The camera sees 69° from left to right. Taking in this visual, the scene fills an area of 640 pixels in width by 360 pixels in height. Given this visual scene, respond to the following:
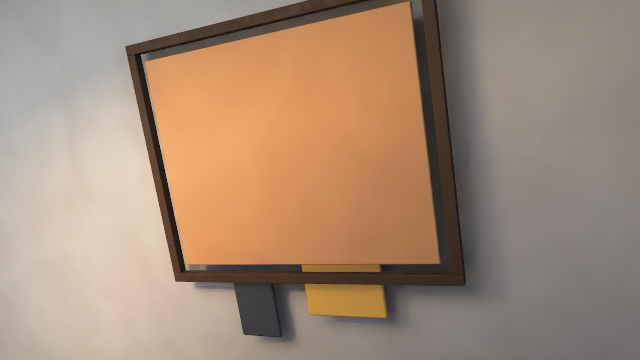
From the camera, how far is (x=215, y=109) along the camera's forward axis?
1.344 metres

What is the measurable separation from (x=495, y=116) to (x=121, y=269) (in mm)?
1385

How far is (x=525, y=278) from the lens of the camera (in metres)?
1.177

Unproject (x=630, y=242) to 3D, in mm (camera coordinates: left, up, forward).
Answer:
(-714, -144, 1072)

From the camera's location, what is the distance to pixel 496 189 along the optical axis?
3.801ft

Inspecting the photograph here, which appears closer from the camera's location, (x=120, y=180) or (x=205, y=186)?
(x=205, y=186)

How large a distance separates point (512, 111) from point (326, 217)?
1.781 feet

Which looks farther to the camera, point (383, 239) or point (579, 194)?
point (383, 239)

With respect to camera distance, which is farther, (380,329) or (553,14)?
(380,329)

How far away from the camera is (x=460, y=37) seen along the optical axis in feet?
3.662

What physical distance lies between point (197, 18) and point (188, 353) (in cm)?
114.8

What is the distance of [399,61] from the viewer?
112.0 cm

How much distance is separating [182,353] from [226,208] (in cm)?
65.1

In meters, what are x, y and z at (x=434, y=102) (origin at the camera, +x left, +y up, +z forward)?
(-0.271, 0.183, 1.103)

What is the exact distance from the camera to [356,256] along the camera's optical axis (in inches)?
50.11

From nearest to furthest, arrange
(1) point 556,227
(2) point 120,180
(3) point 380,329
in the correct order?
(1) point 556,227 < (3) point 380,329 < (2) point 120,180

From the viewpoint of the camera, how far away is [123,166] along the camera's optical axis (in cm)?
160.7

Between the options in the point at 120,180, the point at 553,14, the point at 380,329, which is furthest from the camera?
the point at 120,180

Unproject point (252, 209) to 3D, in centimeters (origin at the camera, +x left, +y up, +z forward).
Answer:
(19.8, -8.7, 136.8)

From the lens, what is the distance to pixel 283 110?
1263 millimetres

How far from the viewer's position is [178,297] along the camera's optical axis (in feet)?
5.376

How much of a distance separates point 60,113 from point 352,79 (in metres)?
1.124

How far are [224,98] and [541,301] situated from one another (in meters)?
1.001
